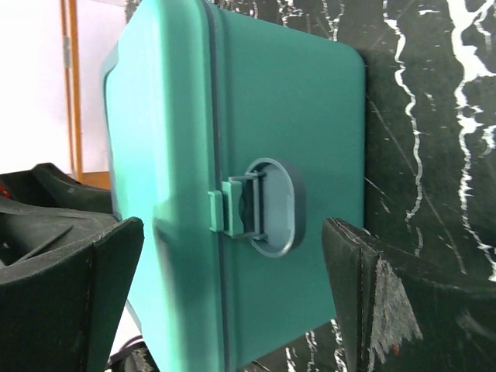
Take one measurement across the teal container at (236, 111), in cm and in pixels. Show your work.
Physical size ≈ 18.7 cm
Edges: (113, 186), (363, 186)
Size in the image = 363 - 113 = 250 px
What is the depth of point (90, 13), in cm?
73.3
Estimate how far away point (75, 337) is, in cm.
8.7
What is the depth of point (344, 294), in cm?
11.7
